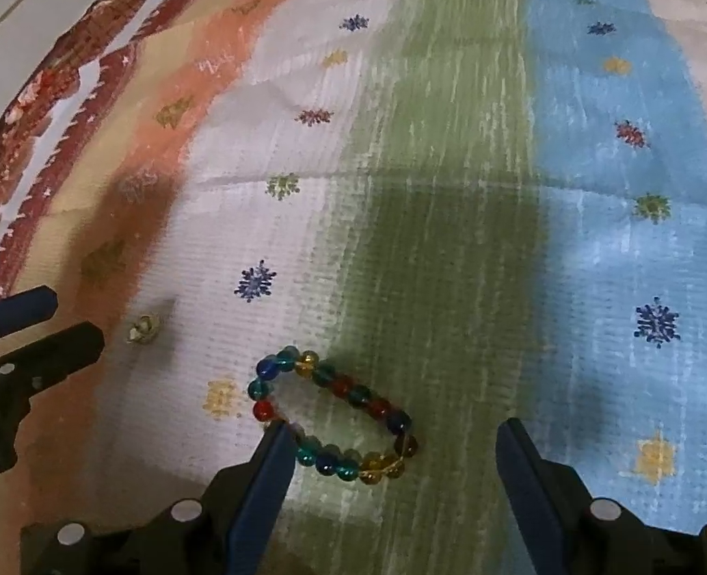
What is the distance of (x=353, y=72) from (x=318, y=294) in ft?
0.543

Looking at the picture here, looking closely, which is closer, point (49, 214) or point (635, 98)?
point (635, 98)

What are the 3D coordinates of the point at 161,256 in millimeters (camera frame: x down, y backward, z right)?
(-21, -238, -118)

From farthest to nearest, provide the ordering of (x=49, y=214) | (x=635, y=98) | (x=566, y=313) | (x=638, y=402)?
1. (x=49, y=214)
2. (x=635, y=98)
3. (x=566, y=313)
4. (x=638, y=402)

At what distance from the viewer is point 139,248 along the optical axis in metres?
0.247

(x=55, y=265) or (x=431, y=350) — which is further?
(x=55, y=265)

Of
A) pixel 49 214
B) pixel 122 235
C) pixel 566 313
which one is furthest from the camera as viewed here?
pixel 49 214

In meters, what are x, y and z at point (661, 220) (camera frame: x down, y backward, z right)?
(-0.037, -0.163, 0.148)

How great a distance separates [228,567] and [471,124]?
228 mm

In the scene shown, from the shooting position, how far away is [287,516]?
0.160 meters

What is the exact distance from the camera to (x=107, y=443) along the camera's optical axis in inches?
7.59

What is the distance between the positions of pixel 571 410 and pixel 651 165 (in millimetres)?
141

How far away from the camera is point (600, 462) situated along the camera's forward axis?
0.436 ft

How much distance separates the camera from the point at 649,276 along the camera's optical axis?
0.156 metres

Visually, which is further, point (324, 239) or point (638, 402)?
point (324, 239)

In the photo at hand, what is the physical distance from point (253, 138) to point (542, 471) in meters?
0.248

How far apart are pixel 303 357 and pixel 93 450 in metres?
0.141

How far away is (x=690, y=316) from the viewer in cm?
14.2

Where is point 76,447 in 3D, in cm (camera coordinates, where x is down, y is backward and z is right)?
(8.8, -19.6, -16.8)

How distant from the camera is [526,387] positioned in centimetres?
15.5

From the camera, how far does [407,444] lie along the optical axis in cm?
15.8

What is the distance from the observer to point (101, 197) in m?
0.288

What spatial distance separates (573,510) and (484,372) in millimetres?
95
